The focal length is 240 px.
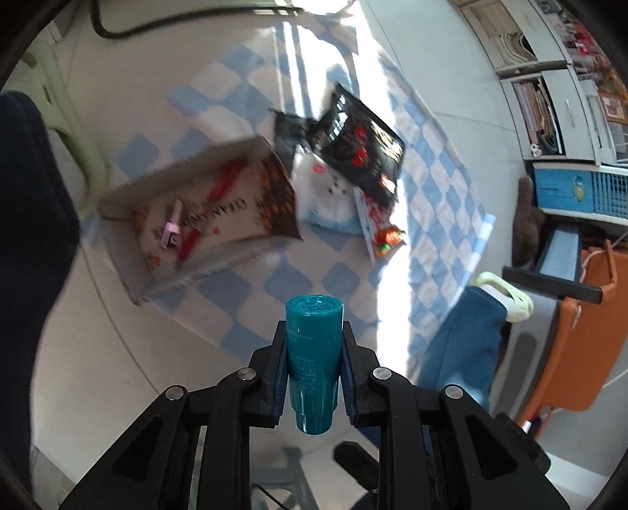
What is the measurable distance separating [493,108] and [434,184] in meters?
0.542

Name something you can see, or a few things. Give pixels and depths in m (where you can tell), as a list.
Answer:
- teal tube (313, 361): 0.084 m
- white pouch (326, 196): 0.282 m
- blue-and-white checkered cloth (440, 204): 0.407 m
- open cardboard box (204, 220): 0.237 m
- orange case (581, 334)

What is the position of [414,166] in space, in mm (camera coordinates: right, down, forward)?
(175, -170, 367)

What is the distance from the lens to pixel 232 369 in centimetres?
29.2

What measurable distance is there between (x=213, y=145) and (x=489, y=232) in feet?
2.019

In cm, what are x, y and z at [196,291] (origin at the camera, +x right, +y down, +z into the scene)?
(-13.5, 3.0, 26.0)

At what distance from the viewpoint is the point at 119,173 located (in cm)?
19.9

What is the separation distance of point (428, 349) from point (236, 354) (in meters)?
0.385

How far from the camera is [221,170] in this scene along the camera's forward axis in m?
0.232

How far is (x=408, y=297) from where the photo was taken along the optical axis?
401 mm

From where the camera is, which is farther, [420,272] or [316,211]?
[420,272]

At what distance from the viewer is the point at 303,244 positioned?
0.305m

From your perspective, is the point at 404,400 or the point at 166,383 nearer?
the point at 404,400

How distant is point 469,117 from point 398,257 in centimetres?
46.1

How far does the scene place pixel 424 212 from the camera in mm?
389

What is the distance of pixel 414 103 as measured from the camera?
353 millimetres

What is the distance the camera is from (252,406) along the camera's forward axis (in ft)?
0.202
